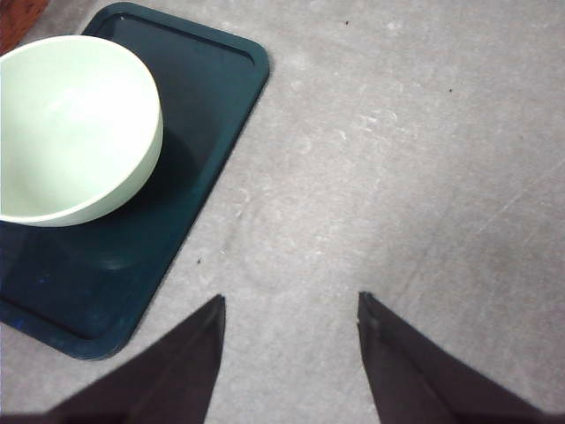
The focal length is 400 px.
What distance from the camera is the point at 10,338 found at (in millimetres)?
263

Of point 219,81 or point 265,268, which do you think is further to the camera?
point 219,81

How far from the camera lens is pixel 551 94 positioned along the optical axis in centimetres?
31.7

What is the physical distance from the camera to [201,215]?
29.0 cm

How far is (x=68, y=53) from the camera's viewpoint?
0.902 feet

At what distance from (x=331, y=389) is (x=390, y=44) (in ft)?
0.895

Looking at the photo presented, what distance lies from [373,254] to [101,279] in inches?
7.35

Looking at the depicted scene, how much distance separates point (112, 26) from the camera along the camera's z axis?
0.348 metres

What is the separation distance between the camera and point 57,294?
26.9 centimetres

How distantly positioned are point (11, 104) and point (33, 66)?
3.0 cm

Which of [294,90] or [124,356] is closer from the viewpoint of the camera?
[124,356]

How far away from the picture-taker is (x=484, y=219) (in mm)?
283

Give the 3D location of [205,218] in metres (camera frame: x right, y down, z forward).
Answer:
(-0.062, 0.006, 0.289)

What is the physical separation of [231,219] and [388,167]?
0.123 m

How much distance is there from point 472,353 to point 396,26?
265 millimetres

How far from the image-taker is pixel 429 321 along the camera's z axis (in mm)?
261

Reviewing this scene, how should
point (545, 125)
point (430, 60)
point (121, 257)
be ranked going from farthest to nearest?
point (430, 60), point (545, 125), point (121, 257)

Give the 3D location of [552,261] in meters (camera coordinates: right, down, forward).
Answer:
(0.177, 0.034, 0.272)

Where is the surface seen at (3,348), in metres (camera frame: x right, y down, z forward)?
(-0.188, 0.090, 0.261)

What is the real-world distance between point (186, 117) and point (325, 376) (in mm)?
215

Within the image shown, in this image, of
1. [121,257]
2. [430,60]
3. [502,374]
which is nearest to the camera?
[502,374]

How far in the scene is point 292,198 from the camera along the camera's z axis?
29.3 centimetres
